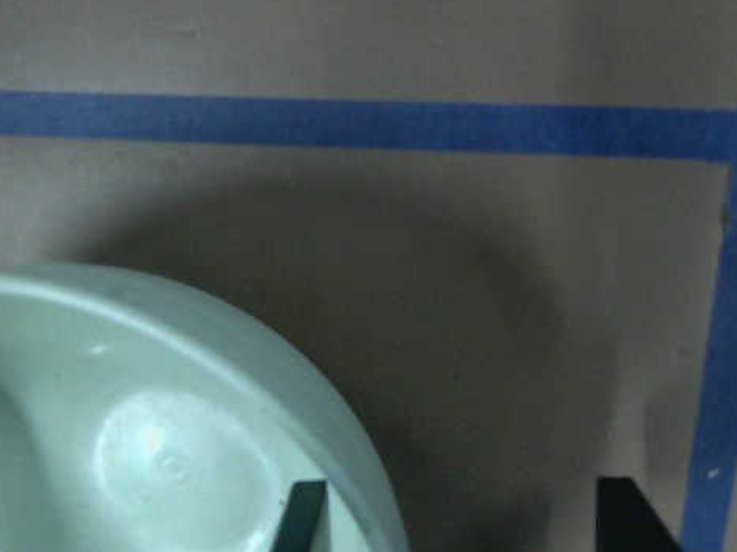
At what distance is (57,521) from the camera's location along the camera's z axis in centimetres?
19.0

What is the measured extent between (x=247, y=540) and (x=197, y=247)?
72mm

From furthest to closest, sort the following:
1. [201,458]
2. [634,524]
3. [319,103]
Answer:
[201,458] → [319,103] → [634,524]

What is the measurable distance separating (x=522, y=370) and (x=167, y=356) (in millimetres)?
79

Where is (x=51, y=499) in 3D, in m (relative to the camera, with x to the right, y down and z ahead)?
(-0.079, 0.056, 0.188)

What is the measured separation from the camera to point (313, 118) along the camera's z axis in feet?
0.501

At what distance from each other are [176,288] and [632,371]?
0.098 m

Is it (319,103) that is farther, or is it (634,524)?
(319,103)

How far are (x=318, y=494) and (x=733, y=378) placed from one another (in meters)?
0.090

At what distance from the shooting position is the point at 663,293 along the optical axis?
15.0cm

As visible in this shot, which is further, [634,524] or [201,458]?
[201,458]

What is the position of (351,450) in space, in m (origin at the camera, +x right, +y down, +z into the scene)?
(-0.003, 0.030, 0.129)

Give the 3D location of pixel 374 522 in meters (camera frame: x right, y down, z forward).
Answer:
(0.001, 0.037, 0.112)

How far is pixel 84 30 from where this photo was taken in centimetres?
15.7

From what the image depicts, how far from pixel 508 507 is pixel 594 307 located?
5.3 centimetres

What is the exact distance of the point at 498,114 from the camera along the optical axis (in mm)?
146

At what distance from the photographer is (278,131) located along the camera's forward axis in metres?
0.155

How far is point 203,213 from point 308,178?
0.026 m

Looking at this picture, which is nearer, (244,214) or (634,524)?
(634,524)

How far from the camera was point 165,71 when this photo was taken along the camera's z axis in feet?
0.513

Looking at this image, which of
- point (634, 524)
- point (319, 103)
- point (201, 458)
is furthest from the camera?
point (201, 458)

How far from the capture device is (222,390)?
0.547 feet

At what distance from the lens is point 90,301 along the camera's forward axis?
111 mm
